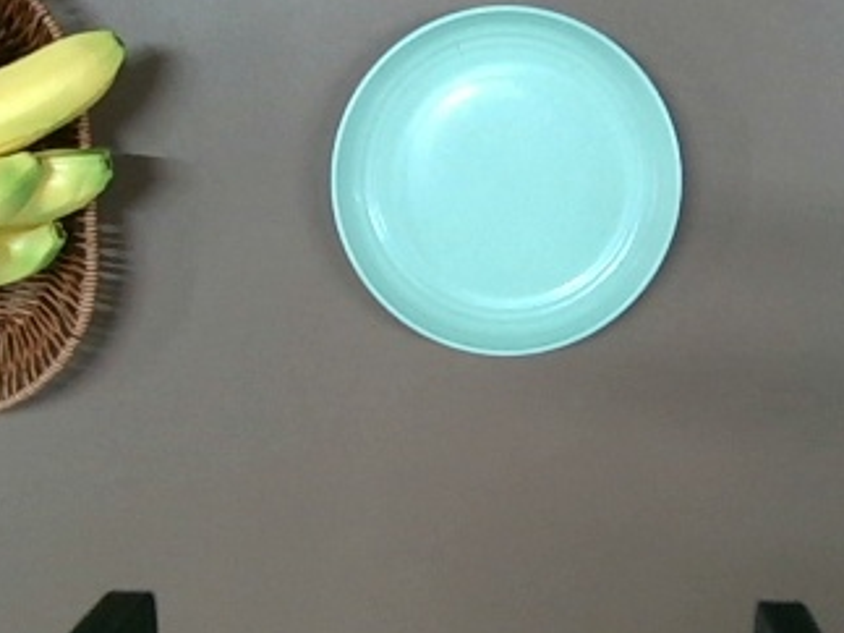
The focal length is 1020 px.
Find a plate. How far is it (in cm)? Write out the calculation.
Pixel: (503, 153)
Edge pixels: (506, 6), (506, 354)
Size in pixels = 354 − 6 = 348 px
True size ≈ 19.8 cm
Distance from the camera = focal length × true size / size in pixels = 1020 × 19.8 / 348 = 58.0 cm
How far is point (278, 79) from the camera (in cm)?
58.8
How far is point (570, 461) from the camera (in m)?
0.64
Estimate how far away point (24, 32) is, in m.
0.56
